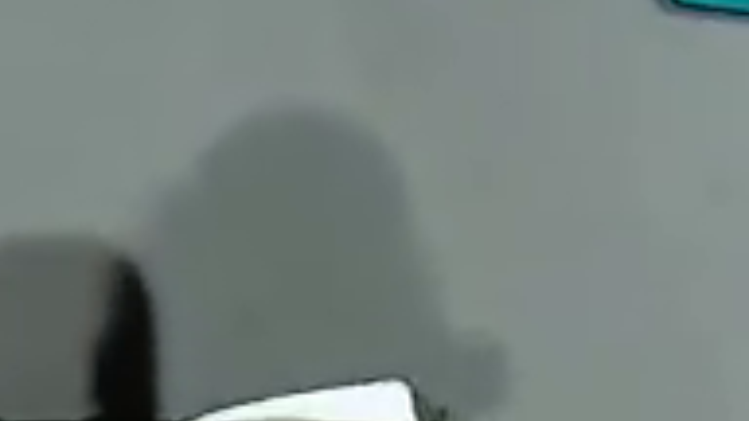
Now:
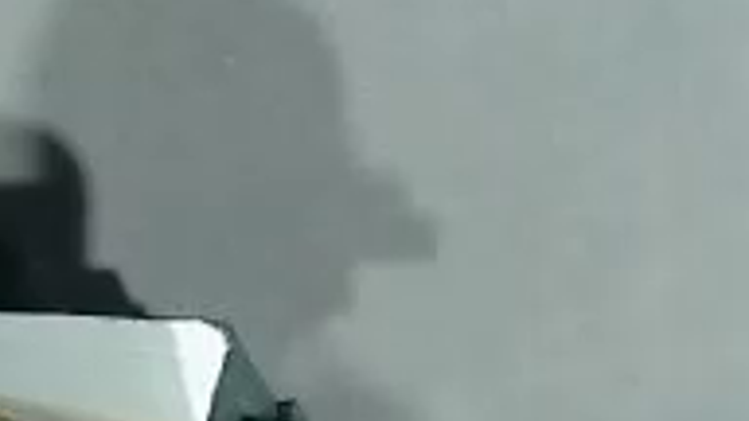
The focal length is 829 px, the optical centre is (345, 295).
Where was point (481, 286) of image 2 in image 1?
out of view
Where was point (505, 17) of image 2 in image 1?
out of view
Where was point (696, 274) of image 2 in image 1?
out of view
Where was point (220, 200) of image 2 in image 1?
out of view
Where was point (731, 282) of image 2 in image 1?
out of view
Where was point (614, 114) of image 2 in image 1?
out of view
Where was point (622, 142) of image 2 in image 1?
out of view
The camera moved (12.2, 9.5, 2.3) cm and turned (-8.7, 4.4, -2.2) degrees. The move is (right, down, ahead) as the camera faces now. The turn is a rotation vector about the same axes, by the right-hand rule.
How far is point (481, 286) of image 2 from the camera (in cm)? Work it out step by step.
Same point in image 1: out of view, so can't triangulate
Depth by eye ~ 34.0 cm
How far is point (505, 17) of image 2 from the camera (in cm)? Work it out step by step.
Same point in image 1: out of view, so can't triangulate
Depth by eye ~ 32.7 cm
